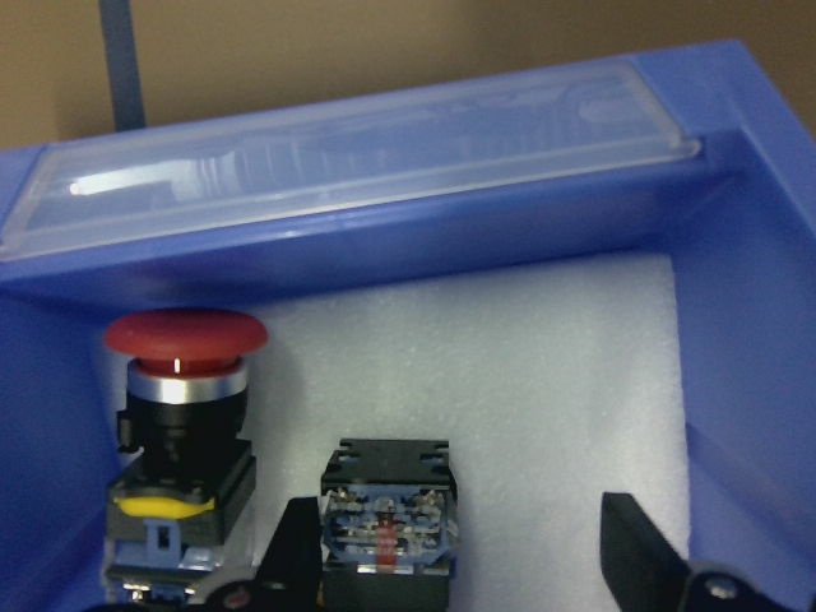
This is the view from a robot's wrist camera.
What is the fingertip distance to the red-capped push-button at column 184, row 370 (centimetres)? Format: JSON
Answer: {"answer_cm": 8.2}
